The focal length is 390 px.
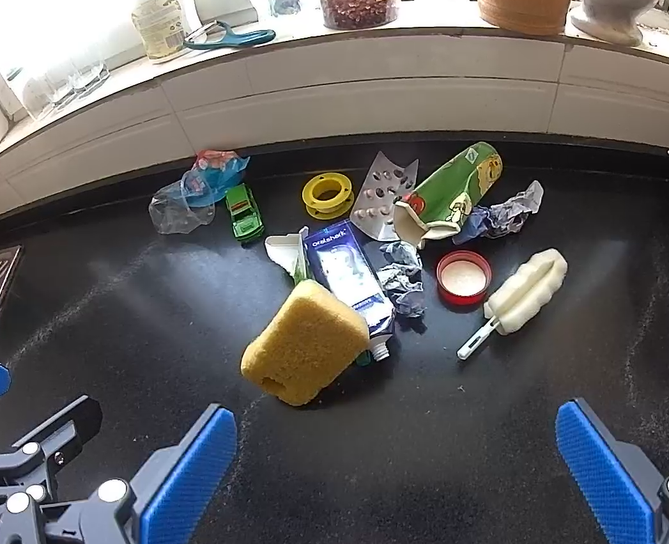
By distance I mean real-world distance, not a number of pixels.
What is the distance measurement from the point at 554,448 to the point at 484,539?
0.10 metres

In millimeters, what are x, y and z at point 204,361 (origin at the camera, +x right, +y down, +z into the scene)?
(-133, 87, 371)

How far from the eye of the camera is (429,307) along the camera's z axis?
35.2cm

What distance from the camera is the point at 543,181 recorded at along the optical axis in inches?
15.99

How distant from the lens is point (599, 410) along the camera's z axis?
0.862 feet

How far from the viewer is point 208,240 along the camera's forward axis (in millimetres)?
458

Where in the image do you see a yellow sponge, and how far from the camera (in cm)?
(304, 341), 27.8 cm

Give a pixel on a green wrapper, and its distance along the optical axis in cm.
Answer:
(451, 191), 36.5 cm

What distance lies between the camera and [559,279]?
289 mm

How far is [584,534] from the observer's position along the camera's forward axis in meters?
0.21

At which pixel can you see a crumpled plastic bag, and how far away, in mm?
[191, 194], 484 mm

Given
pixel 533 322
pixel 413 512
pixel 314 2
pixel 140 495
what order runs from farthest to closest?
pixel 314 2 → pixel 533 322 → pixel 413 512 → pixel 140 495

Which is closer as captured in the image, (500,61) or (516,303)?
(516,303)

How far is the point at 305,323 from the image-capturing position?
0.889ft

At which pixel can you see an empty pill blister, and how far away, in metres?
(382, 191), 0.431 metres

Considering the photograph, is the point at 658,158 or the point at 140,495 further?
the point at 658,158

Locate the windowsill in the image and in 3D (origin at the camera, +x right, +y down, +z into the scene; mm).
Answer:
(439, 17), at (94, -260, 326)

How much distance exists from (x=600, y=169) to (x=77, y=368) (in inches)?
27.50

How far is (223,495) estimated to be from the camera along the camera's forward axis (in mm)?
295

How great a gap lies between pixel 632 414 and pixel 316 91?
0.45 meters

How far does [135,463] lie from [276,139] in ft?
1.30

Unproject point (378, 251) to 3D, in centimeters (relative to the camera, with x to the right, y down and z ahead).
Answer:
(4.5, -2.1, 39.8)
